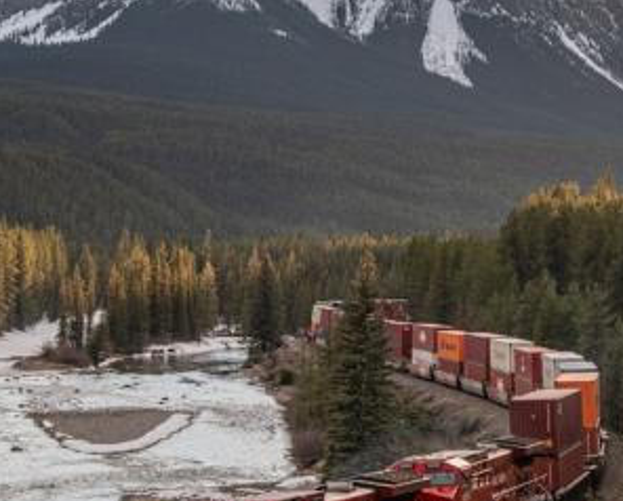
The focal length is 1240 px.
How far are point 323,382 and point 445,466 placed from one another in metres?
40.5

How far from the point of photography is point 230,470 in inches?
2797

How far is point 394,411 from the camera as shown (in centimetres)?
6528

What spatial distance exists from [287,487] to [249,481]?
374 cm

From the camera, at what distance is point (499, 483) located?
41906 mm

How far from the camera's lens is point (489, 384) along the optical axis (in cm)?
7772

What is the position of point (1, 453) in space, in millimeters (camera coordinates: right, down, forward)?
(-19012, 12480, 76373)

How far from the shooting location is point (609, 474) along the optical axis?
186ft

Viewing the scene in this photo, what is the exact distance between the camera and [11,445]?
79759 mm

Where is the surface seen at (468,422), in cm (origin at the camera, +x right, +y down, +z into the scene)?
(914, 1000, 7161)

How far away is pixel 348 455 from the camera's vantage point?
2410 inches

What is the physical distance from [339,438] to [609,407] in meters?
23.6

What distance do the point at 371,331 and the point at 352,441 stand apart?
5621 millimetres

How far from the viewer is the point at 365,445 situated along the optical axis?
2408 inches

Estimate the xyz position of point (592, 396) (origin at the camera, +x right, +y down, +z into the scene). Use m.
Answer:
(12.53, 6.52, 54.62)

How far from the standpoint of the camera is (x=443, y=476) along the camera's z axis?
38370mm

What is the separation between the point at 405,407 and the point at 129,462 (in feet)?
55.3

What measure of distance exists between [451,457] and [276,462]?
34809 millimetres
